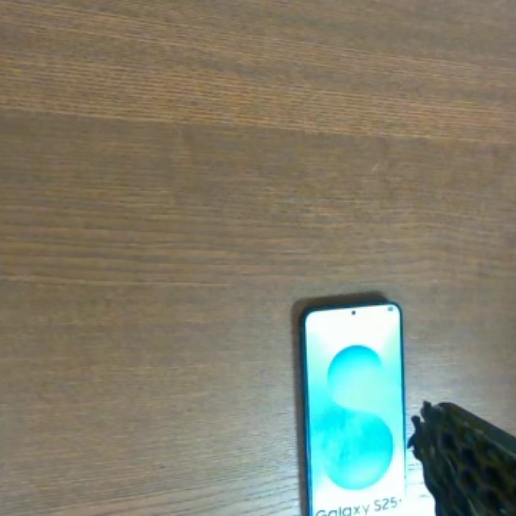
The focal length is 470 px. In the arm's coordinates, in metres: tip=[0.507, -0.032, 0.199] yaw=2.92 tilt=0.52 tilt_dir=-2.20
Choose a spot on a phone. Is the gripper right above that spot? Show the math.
Phone: at (350, 334)
Spot straight below the gripper: (138, 316)
Error right in the image ≈ 0.145 m
Error up in the image ≈ -0.014 m
Image right, in the arm's axes = (cos(yaw), sin(yaw)) = (cos(2.92), sin(2.92)) = (-0.976, 0.220)
Image up, in the arm's axes = (-sin(yaw), cos(yaw)) = (-0.220, -0.976)
Move = error right * image right + error up * image up = 0.145 * (-0.976, 0.220) + (-0.014) * (-0.220, -0.976) = (-0.138, 0.046) m
Goal = tip + move = (0.507, -0.032) + (-0.138, 0.046) = (0.369, 0.014) m
Distance to move = sqrt((-0.138)^2 + 0.046^2) = 0.145 m
Lined up (within 0.02 m)? 0.145 >= 0.02, so no
